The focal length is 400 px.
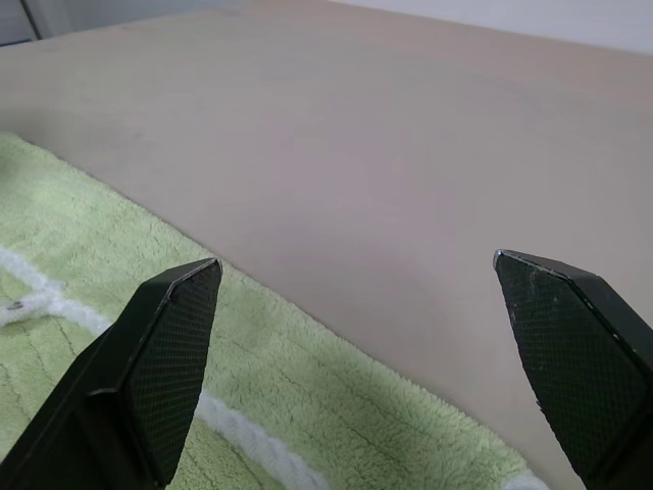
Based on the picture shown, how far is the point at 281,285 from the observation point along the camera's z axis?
0.204 m

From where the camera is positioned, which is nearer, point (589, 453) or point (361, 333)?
point (589, 453)

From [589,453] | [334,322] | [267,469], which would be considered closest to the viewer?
[589,453]

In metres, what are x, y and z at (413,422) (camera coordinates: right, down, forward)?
(0.032, 0.061, 0.138)

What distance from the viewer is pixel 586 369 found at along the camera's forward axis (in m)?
0.068

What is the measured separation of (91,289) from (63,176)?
0.420 feet

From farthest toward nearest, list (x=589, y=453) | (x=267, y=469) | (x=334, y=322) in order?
(x=334, y=322) > (x=267, y=469) > (x=589, y=453)

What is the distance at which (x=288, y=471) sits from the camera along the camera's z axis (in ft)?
0.437

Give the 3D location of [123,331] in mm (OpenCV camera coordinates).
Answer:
(-32, 14, 65)

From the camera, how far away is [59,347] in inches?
7.07

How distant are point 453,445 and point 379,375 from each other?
0.112ft

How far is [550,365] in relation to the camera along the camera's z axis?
0.079m

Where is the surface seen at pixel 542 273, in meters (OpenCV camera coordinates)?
(0.045, 0.006, 0.082)

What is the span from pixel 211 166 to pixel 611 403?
0.278 metres

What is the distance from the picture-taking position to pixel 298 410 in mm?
146

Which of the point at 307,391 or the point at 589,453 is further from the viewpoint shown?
the point at 307,391

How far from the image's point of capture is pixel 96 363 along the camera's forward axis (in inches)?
2.37

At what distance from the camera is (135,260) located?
0.211m

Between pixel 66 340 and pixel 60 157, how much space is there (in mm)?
197

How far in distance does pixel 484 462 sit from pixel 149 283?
118 mm

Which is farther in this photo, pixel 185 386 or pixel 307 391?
pixel 307 391

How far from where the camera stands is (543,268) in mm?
82

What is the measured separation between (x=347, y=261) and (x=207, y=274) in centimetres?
12.6
